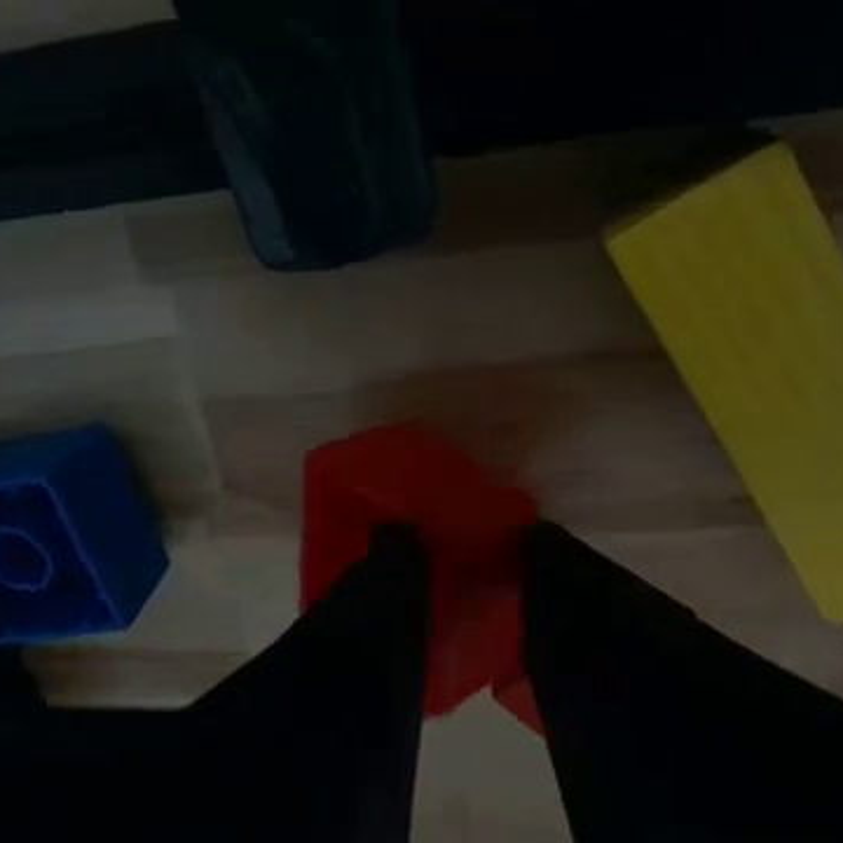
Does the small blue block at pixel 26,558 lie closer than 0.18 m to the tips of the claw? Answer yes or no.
Yes
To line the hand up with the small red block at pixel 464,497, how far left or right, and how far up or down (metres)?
0.002 m left / 0.004 m up
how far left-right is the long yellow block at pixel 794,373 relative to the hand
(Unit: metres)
0.041 m right
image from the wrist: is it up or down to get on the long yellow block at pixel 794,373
Up
